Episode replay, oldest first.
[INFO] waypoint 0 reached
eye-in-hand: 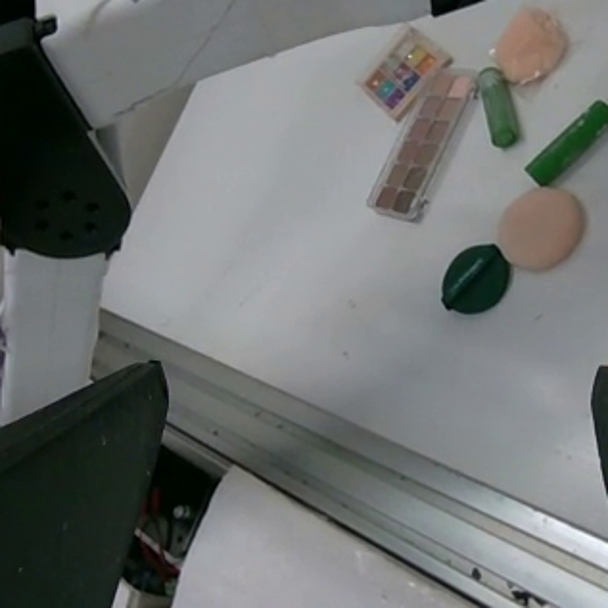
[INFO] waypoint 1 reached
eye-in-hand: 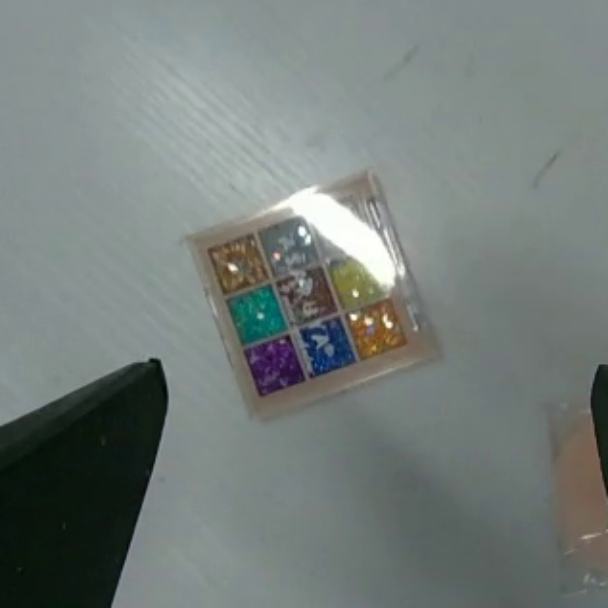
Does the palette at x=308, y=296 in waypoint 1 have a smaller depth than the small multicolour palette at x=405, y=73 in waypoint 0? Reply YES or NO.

YES

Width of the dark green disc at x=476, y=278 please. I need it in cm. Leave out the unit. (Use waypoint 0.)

4.8

